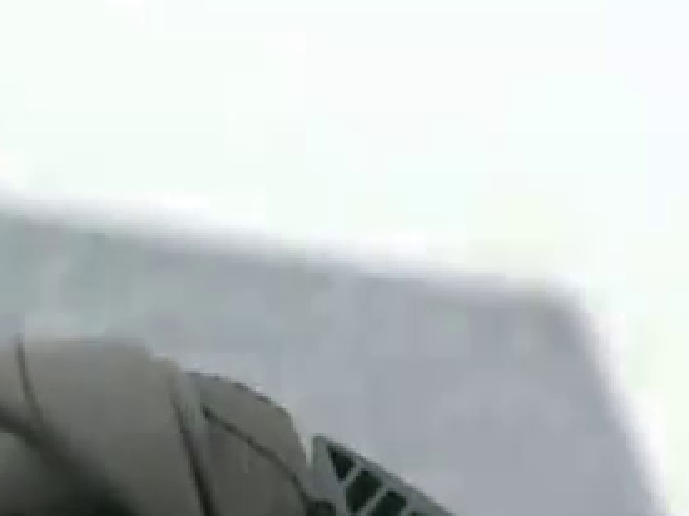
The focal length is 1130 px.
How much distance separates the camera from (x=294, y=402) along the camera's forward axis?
56.4cm

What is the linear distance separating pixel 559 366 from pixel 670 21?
218 mm

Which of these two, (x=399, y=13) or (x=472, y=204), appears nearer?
(x=399, y=13)

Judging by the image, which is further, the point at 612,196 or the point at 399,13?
the point at 612,196

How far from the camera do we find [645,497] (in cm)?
62.8

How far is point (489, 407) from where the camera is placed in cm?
62.2

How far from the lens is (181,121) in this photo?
1.815 feet

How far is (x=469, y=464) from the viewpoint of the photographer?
1.928ft

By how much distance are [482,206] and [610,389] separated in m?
0.141

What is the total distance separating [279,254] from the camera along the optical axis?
2.071 ft

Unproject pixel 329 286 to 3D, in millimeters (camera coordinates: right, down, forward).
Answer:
(-8, 16, 632)

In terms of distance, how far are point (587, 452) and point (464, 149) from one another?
18.6 centimetres

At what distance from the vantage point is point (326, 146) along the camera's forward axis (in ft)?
1.913

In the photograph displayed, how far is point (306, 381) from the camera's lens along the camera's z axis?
22.74 inches

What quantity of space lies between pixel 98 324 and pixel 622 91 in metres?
0.293

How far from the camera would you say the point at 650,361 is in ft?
2.236

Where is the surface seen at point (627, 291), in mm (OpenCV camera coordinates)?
(176, 21, 698)

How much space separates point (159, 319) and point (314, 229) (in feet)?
0.365

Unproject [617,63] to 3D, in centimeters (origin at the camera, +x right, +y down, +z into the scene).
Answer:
(13.9, -9.9, 57.4)

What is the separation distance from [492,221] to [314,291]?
114 mm
